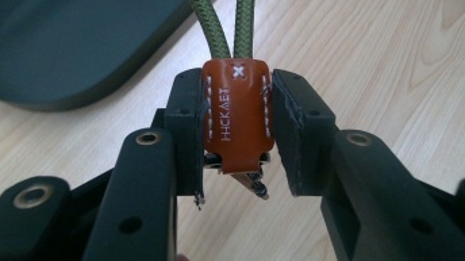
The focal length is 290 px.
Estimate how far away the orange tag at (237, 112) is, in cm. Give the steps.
Actual span ≈ 3.7 cm
Edges: (236, 58), (240, 171)
Apparent span = √((240 − 236)² + (171 − 58)²) = 113 px
Depth = focal length × actual span / apparent span = 290 × 3.7 / 113 = 9.5 cm
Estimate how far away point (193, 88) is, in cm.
9.3
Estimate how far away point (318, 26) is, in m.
0.255
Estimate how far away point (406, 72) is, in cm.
24.9
